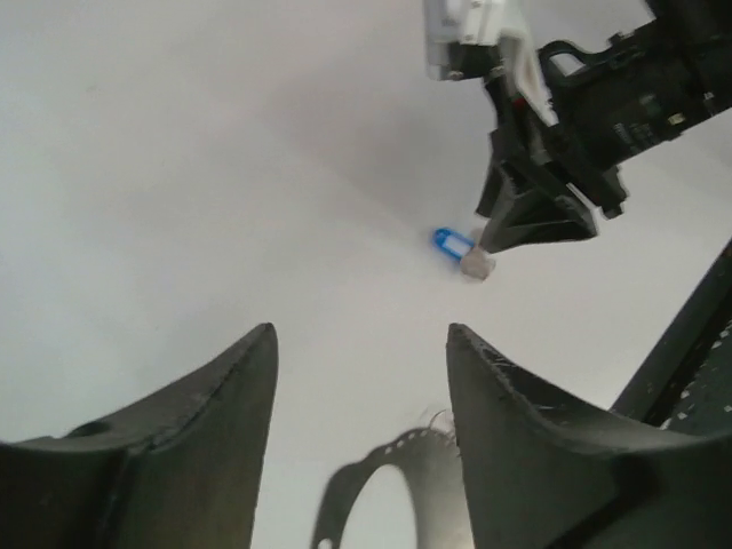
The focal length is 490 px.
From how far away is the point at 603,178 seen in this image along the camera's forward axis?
0.27 meters

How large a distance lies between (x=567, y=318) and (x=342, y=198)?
213mm

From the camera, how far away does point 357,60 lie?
1.625 ft

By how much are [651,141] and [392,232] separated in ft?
0.70

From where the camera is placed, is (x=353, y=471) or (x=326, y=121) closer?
(x=353, y=471)

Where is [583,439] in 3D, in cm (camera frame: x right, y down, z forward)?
(2.9, 2.2, 6.5)

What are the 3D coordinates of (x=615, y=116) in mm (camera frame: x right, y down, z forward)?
(125, -79, 244)

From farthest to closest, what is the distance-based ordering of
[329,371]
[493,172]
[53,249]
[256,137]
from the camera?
[256,137] → [53,249] → [329,371] → [493,172]

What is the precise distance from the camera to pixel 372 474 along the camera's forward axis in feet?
1.12

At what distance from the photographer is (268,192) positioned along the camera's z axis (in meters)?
0.43

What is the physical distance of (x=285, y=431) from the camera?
13.84 inches

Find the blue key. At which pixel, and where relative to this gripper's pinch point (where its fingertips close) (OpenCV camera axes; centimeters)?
(452, 243), offset (7.4, -4.5, 26.3)

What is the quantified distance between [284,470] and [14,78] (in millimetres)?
444

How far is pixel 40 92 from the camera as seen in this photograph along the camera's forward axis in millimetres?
459

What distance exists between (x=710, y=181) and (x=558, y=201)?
0.28m

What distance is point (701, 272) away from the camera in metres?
0.42

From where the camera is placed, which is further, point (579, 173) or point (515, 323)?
point (515, 323)

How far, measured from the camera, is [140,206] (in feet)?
1.37

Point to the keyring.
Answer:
(429,459)
